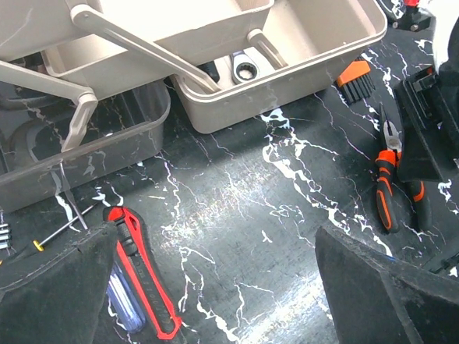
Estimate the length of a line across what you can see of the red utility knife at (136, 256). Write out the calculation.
Physical span ~ 14.2 cm
Endpoints: (117, 206), (168, 340)
Span in pixels = sqrt((168 - 117)**2 + (340 - 206)**2) = 143 px
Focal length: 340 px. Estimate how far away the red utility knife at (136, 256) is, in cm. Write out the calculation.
Distance = focal length * physical span / span in pixels = 340 * 14.2 / 143 = 33.8 cm
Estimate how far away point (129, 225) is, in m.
0.346
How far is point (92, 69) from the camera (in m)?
0.227
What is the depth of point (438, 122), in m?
0.312
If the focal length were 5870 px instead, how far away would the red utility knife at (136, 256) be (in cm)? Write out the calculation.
Distance = focal length * physical span / span in pixels = 5870 * 14.2 / 143 = 582.9 cm
